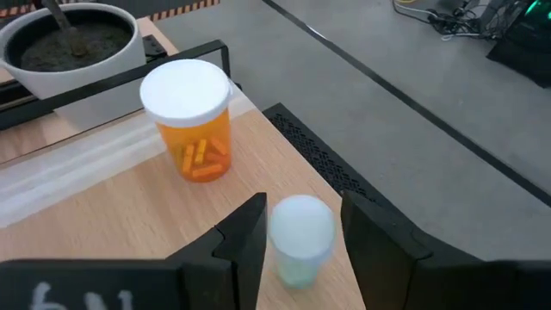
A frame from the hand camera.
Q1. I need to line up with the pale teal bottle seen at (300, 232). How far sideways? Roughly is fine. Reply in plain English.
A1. That's 3 millimeters to the left.

